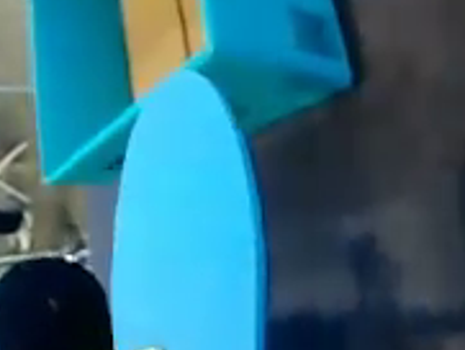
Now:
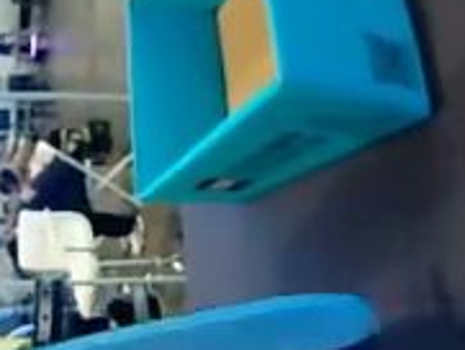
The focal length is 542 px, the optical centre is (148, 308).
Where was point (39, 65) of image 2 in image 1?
out of view
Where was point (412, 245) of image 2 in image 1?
[336, 211]
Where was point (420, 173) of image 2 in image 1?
[341, 141]
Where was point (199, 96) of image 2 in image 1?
[103, 78]
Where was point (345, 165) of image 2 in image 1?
[261, 139]
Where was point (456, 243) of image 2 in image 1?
[382, 205]
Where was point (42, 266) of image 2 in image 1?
out of view
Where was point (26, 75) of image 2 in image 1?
out of view
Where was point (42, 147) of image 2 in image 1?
out of view
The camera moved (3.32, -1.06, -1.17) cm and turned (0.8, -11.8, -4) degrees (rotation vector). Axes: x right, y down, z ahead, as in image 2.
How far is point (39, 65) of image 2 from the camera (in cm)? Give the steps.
Match in image 1: out of view, so can't triangulate
Estimated depth ≈ 624.1 cm
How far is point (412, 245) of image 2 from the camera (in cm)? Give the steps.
Match in image 1: (336, 211)
Lens distortion: too large to triangulate
Estimated depth ≈ 39.9 cm
